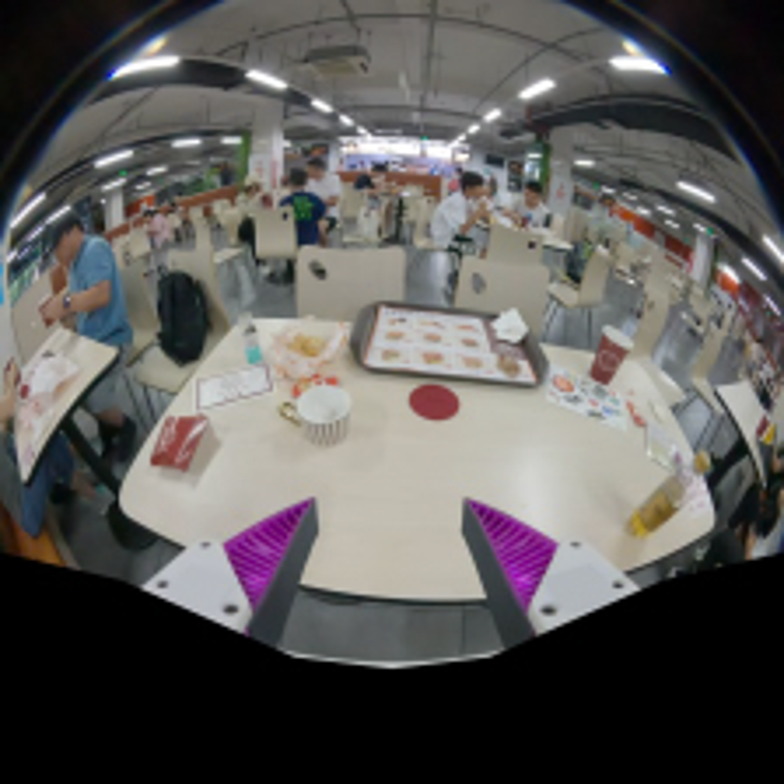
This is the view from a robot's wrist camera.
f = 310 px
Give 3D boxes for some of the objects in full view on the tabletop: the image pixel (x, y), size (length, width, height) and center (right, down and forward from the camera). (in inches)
- red fry box: [180, 439]; [3.8, 3.3, 1.7]; [-13.1, 3.4, 15.5] in

